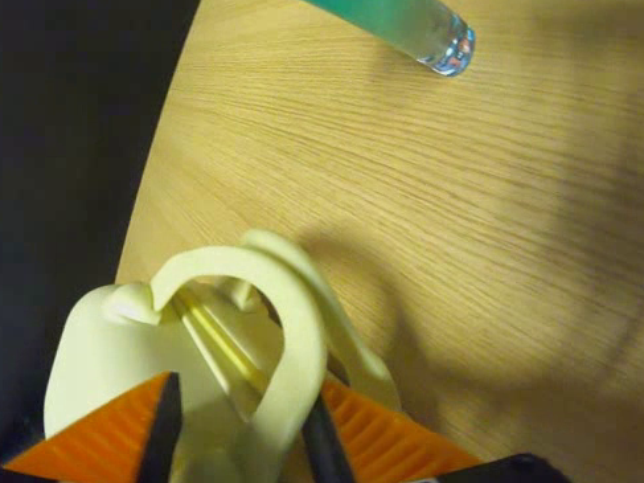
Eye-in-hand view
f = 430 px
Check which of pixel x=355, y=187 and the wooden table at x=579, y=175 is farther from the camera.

pixel x=355, y=187

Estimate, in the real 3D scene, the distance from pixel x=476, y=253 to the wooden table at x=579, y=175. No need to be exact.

7 cm

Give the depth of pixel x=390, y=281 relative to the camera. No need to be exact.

26 cm

